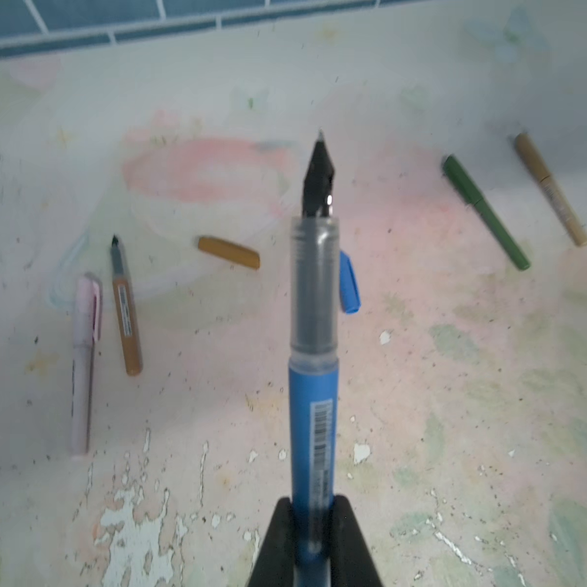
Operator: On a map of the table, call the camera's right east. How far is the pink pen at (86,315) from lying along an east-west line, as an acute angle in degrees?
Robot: 85
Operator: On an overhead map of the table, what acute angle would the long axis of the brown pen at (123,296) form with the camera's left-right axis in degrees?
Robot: 74
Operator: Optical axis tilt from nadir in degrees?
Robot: 24
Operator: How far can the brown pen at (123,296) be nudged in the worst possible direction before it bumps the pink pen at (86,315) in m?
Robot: 0.010
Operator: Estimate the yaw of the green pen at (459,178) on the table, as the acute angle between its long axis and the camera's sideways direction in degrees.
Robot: 61
